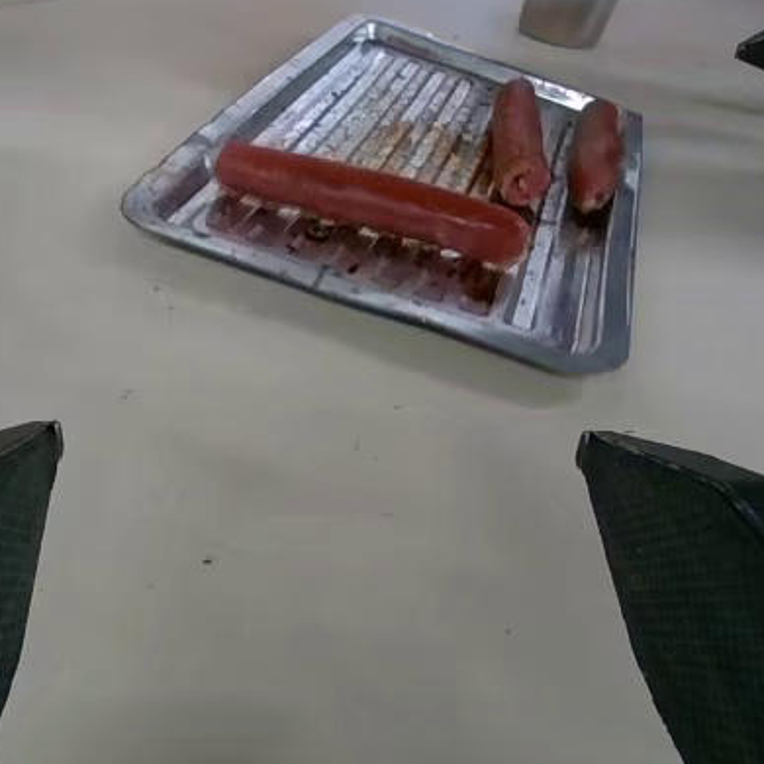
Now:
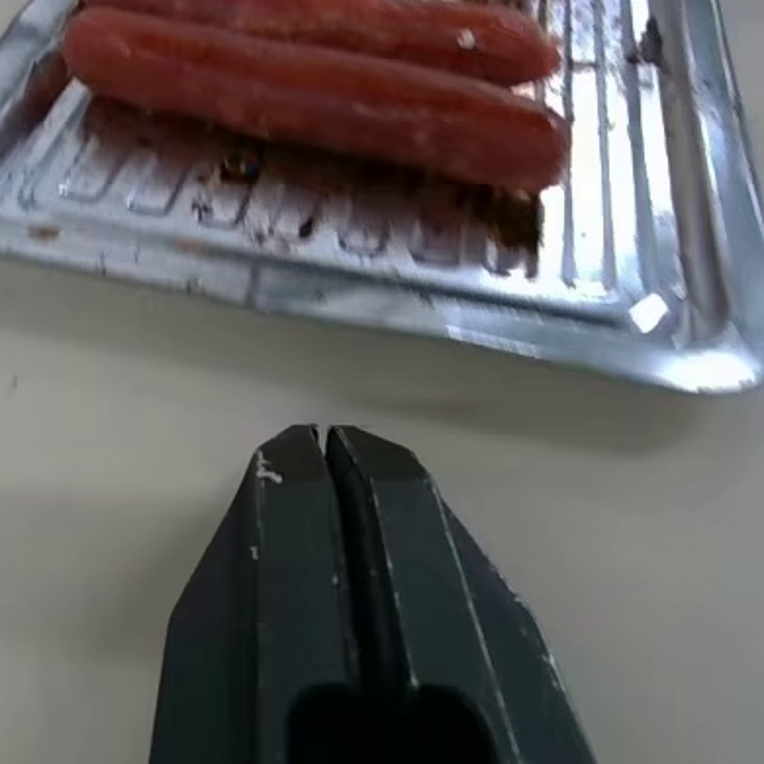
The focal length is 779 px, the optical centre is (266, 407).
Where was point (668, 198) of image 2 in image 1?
[580, 293]
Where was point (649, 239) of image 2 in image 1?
[562, 309]
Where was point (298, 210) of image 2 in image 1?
[350, 259]
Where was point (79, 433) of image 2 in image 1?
[208, 337]
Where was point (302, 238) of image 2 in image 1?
[350, 271]
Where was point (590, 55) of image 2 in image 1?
[553, 218]
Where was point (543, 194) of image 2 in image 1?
[502, 274]
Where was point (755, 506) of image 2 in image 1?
hidden
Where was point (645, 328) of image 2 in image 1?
[551, 343]
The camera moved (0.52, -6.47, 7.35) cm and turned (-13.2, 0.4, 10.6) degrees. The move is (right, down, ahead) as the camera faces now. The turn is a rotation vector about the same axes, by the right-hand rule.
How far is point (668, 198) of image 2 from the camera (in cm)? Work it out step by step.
Match in image 1: (580, 293)
Lens distortion: small
Without the rotation = (580, 293) rotated by (13.2, -0.4, -10.6) degrees = (551, 40)
Shift in y = 40 - 198 = -158 px
Pixels from centre = 40 - 407 = -367 px
Depth = (focal length · move down - pixels from centre · move ahead) / shift = (779 · (-6.47) - (-367) · 7.35) / (-158) = (-5040.13 - (-2697.45)) / (-158) = -2342.68 / (-158) = 14.8 cm
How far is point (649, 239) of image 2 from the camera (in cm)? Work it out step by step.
Match in image 1: (562, 309)
Lens distortion: small
Without the rotation = (562, 309) rotated by (13.2, -0.4, -10.6) degrees = (534, 62)
Shift in y = 62 - 239 = -177 px
Pixels from centre = 62 - 407 = -345 px
Depth = (focal length · move down - pixels from centre · move ahead) / shift = (779 · (-6.47) - (-345) · 7.35) / (-177) = (-5040.13 - (-2535.75)) / (-177) = -2504.38 / (-177) = 14.1 cm
